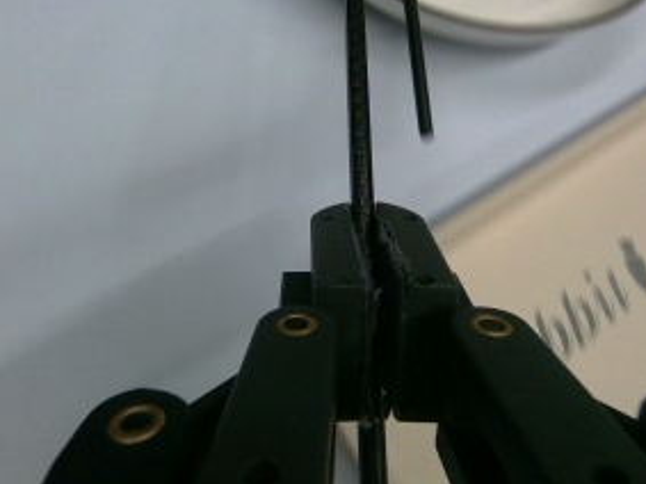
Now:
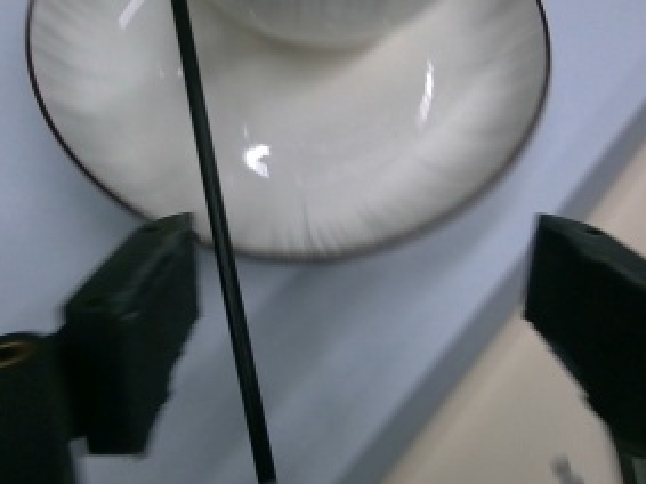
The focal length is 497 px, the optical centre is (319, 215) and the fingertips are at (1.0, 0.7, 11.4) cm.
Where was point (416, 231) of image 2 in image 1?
[555, 29]
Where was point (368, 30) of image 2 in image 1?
out of view
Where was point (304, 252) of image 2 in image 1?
[466, 13]
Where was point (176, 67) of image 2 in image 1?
out of view
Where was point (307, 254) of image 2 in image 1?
[468, 15]
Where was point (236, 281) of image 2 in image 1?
[417, 25]
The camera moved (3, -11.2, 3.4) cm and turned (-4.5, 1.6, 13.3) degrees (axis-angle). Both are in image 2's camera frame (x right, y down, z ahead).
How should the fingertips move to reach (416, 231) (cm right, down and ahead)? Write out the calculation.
Match in image 1: (555, 29)
Lens distortion: small
With the camera's turn undone = (555, 29) rotated by (4.5, -1.6, -13.3) degrees = (492, -64)
Parallax in y = -64 - 231 = -295 px
Pixels from centre = -64 - 215 = -279 px
Depth = (focal length × move down - pixels from centre × move ahead) / parallax = (497 × (-11.2) - (-279) × 3.4) / (-295) = (-5566.4 - (-948.6)) / (-295) = -4617.8 / (-295) = 15.7 cm
Right of the camera = (x - centre x) × depth / focal length = (416 - 319) × 15.7 / 497 = 3.1 cm
Down from the camera = (y - centre y) × depth / focal length = (231 - 215) × 15.7 / 497 = 0.5 cm
Offset = (right, down, depth) - fingertips = (3.1, 0.5, 15.7) - (1.0, 0.7, 11.4) = (2.1, -0.2, 4.3) cm
Would closing now pinch that exact spot? no
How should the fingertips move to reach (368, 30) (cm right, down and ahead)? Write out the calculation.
Match in image 1: out of view, so can't triangulate
Estimated depth ≈ 16.2 cm
Right of the camera = (x - centre x) × depth / focal length = (368 - 319) × 16.2 / 497 = 1.6 cm
Down from the camera = (y - centre y) × depth / focal length = (30 - 215) × 16.2 / 497 = -6.0 cm
Offset = (right, down, depth) - fingertips = (1.6, -6.0, 16.2) - (1.0, 0.7, 11.4) = (0.6, -6.7, 4.8) cm
Would closing now pinch that exact spot? no
